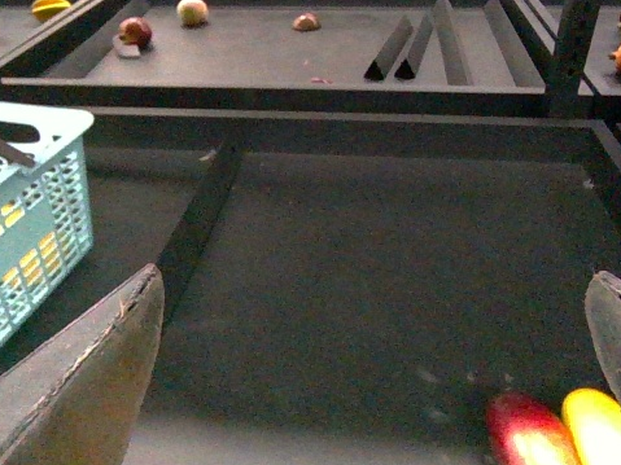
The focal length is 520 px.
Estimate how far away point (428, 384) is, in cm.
52.3
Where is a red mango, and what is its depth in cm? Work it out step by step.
Location: (527, 433)
Edges: (493, 451), (565, 427)
Span in pixels = √((565 - 493)² + (451 - 427)²) = 76 px
Real span ≈ 6.5 cm
Distance = focal length × real span / span in pixels = 520 × 6.5 / 76 = 44.5 cm
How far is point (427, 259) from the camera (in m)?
0.67
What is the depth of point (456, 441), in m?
0.47
